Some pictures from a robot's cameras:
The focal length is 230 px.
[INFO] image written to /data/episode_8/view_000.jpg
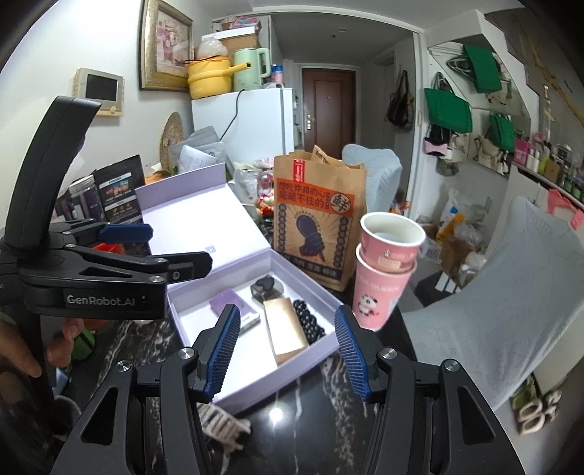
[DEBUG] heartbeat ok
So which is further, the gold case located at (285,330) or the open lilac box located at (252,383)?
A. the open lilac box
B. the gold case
B.
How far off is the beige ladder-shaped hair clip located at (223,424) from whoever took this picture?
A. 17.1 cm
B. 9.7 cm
A.
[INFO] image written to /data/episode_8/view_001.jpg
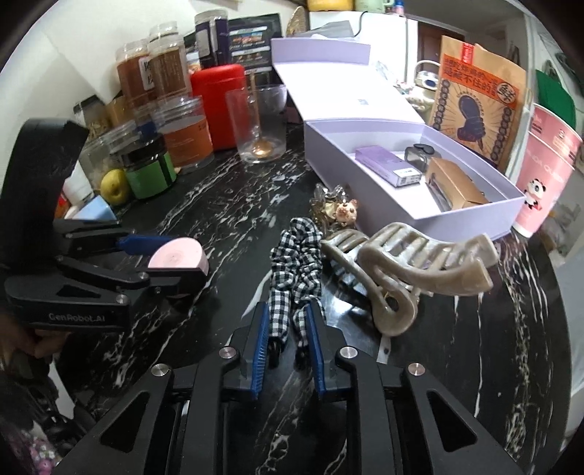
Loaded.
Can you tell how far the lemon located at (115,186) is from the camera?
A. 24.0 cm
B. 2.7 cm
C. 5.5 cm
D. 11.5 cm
A.
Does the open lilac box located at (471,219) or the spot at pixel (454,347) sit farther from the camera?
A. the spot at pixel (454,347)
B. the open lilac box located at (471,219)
B.
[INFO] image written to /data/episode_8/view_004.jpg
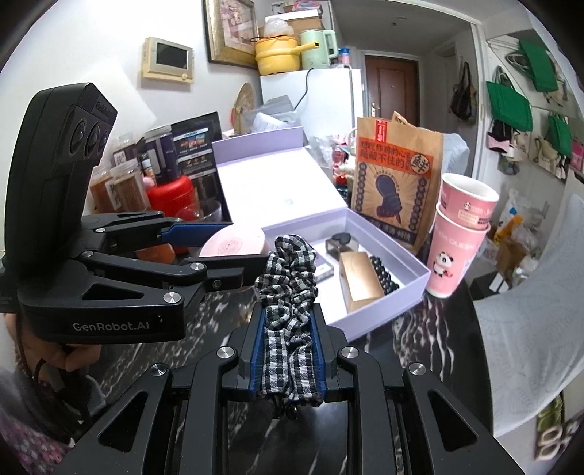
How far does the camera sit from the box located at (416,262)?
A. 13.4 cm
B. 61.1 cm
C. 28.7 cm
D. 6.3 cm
C.
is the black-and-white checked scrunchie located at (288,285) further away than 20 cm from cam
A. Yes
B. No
B.
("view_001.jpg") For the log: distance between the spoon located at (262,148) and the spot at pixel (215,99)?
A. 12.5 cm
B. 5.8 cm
A.
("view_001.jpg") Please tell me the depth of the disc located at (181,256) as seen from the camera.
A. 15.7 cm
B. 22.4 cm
A.
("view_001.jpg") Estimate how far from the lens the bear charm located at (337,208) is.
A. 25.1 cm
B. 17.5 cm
B.
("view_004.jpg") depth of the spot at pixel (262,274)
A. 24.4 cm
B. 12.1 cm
B.
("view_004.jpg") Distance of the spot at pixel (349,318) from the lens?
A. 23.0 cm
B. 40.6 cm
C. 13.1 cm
A.
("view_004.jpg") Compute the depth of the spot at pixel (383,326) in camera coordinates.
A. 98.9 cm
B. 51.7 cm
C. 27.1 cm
C.
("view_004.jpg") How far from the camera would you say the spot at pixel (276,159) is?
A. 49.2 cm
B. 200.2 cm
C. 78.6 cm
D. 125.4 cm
A.
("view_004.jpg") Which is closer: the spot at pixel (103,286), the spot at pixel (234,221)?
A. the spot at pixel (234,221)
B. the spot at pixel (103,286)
B.
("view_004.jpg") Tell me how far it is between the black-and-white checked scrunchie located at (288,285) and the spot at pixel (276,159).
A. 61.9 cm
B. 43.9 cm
B.
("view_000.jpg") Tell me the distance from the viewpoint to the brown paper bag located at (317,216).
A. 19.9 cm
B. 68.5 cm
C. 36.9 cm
C.
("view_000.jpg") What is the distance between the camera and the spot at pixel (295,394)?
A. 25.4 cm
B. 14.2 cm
A.
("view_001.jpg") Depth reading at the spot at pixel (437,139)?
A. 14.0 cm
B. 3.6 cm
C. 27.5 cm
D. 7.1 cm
C.
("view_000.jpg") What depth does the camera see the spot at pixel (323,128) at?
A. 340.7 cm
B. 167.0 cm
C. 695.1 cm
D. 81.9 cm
A.
